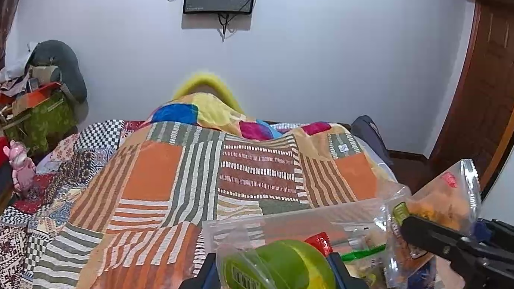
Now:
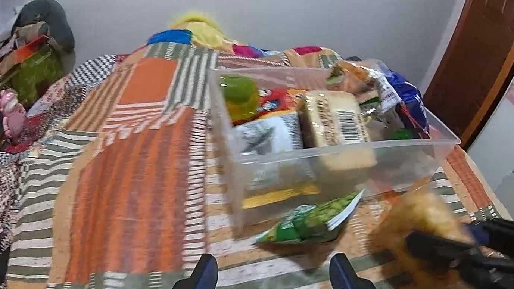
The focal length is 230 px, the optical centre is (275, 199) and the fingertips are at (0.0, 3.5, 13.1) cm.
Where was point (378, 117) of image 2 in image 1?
[383, 273]
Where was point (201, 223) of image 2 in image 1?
out of view
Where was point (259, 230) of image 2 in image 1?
out of view
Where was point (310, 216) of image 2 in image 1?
out of view
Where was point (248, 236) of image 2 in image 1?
out of view
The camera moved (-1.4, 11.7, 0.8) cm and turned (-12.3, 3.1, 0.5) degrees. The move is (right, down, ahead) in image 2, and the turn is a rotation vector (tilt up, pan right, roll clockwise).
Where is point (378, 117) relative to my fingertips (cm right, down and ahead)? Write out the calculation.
Same point in image 1: (383, 273)
Lens distortion: too large to triangulate
Depth ≈ 22.1 cm
Right of the camera ≈ 11.3 cm
Down from the camera ≈ -8.9 cm
Offset = (right, down, depth) - fingertips = (11.3, -8.9, 22.1) - (0.0, 3.5, 13.1) = (11.3, -12.4, 9.0) cm
Between the fingers? no
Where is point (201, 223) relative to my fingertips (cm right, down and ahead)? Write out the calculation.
Same point in image 1: out of view, so can't triangulate
Depth ≈ 18.6 cm
Right of the camera ≈ -6.2 cm
Down from the camera ≈ 2.0 cm
Offset = (right, down, depth) - fingertips = (-6.2, 2.0, 18.6) - (0.0, 3.5, 13.1) = (-6.2, -1.5, 5.5) cm
Between the fingers? no
